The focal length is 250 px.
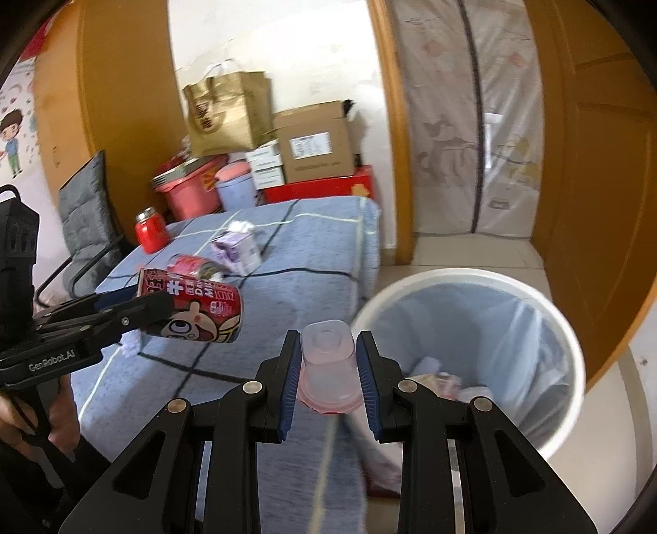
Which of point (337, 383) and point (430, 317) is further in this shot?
point (430, 317)

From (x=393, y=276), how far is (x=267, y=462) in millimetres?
1041

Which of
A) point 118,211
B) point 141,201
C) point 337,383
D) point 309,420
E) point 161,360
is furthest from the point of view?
point 141,201

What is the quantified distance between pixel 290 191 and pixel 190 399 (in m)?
0.806

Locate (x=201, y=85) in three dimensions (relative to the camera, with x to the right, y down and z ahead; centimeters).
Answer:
(-42.1, -64.2, 59.1)

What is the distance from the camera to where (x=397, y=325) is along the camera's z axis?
0.283 meters

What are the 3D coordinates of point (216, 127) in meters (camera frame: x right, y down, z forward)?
(-0.388, -0.524, 0.721)

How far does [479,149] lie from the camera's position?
0.966 m

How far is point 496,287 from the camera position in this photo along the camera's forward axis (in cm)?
25.4

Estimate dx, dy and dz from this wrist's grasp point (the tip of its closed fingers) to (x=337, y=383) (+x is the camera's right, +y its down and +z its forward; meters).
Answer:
(0.005, 0.023, 0.002)

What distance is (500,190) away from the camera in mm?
1050

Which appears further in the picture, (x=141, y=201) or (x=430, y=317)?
(x=141, y=201)

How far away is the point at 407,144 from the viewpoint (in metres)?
0.841

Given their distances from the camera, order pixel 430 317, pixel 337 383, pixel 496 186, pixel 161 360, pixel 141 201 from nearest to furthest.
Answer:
pixel 337 383
pixel 161 360
pixel 430 317
pixel 141 201
pixel 496 186

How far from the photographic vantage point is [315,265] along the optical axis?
333 mm

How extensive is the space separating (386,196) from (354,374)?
38.12 inches

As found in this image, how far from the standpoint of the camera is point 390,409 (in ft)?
0.231

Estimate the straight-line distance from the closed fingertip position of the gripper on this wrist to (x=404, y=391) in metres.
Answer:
0.060

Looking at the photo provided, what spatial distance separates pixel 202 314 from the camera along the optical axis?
171 mm

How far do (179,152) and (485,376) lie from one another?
1337 millimetres

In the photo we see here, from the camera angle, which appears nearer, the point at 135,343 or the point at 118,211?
the point at 135,343

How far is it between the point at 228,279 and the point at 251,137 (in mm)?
651

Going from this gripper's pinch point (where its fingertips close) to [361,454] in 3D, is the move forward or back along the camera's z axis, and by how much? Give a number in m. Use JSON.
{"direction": "forward", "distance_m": 0.048}

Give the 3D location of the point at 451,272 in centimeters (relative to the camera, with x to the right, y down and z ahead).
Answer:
(15.1, -0.4, 27.8)

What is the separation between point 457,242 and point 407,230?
40.5cm

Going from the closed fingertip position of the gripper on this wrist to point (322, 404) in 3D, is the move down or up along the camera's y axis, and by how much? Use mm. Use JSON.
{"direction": "down", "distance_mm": 32}

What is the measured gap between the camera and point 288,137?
2.496ft
